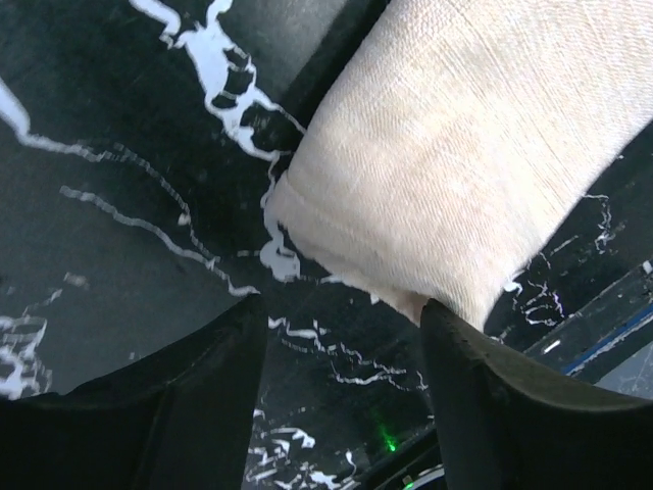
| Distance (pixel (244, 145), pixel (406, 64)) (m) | 0.05 |
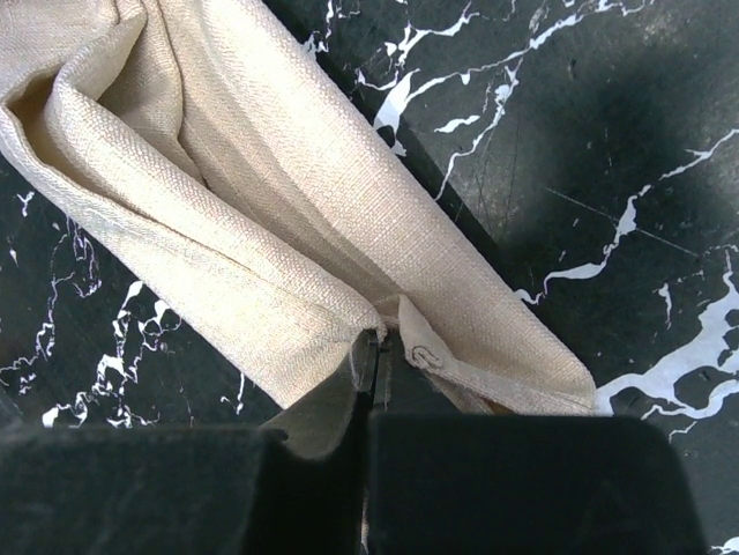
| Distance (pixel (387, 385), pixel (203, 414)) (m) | 0.15 |
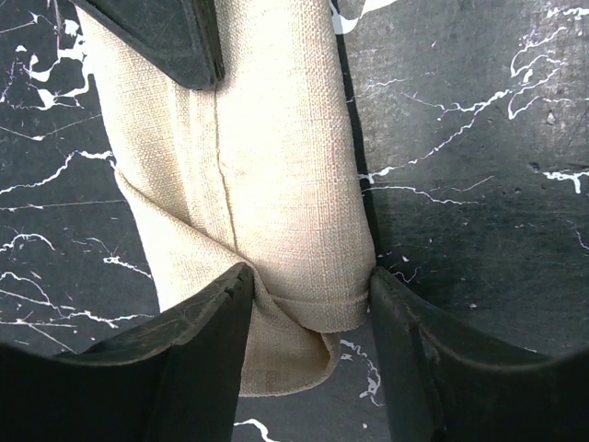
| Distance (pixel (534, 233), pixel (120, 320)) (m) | 0.19 |
